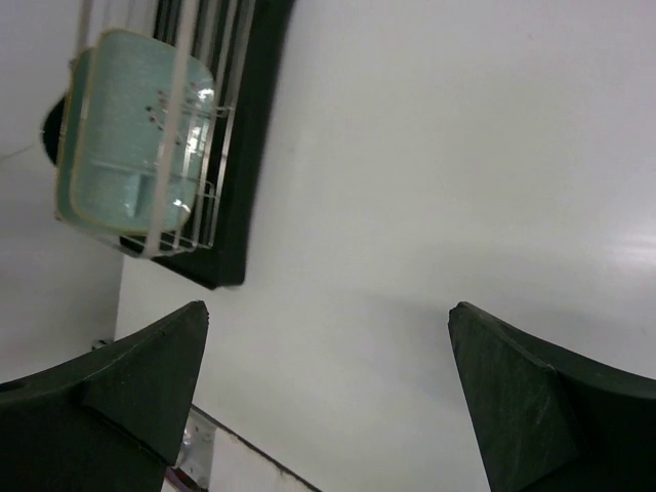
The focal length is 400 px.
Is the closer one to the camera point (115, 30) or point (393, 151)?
point (393, 151)

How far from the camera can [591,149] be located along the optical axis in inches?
11.37

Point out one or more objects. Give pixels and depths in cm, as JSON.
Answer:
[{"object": "mint plate", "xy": [131, 154], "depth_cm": 45.9}]

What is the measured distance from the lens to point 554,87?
307mm

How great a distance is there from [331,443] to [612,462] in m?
0.398

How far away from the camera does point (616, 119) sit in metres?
0.280

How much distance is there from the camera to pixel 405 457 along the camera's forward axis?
36.7cm

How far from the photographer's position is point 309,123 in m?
0.469

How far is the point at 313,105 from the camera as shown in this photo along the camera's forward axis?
467 millimetres

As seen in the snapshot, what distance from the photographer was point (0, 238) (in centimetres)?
70.6

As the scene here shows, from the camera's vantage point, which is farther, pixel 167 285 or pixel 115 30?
pixel 167 285

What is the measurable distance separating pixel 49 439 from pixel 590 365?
10.4 centimetres

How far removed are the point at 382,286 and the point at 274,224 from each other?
0.173 metres

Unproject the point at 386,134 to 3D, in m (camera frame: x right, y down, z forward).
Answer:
(0.051, -0.116, 0.401)

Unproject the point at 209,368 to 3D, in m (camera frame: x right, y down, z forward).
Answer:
(-0.177, 0.165, 0.565)

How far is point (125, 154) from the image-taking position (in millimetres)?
455

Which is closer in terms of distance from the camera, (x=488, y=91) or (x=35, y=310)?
(x=488, y=91)

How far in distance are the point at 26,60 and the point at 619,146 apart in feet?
2.868
